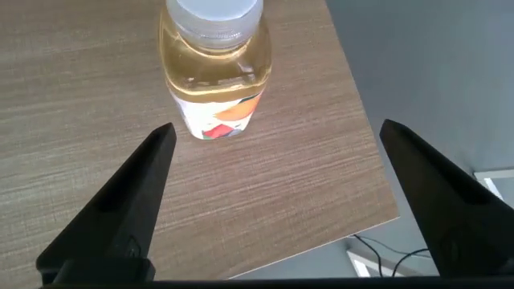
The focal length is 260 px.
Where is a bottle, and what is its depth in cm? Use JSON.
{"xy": [214, 44], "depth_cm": 11.5}
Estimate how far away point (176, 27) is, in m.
0.115
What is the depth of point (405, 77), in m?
1.164
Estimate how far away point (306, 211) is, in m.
0.267
